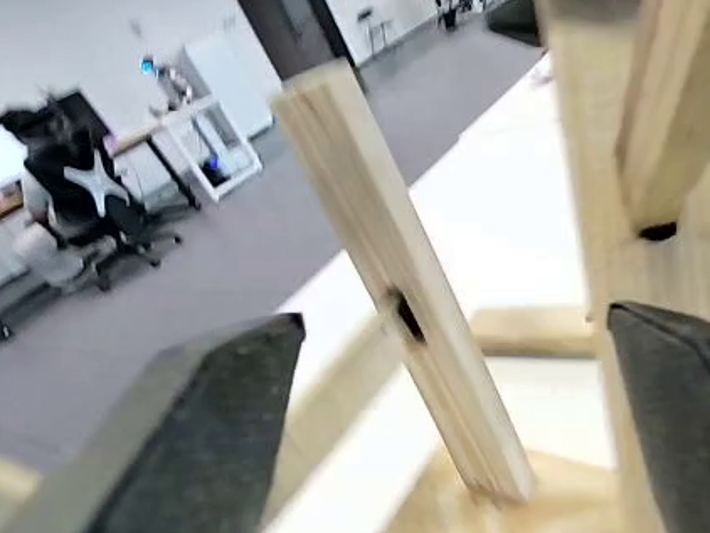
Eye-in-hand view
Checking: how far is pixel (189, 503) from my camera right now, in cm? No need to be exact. About 7 cm.
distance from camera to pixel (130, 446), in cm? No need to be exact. About 6 cm.
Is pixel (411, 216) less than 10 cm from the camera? No.
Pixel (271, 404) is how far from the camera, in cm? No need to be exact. About 9 cm.
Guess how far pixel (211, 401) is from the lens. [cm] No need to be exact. About 7 cm.
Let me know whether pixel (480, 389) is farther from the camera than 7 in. Yes.
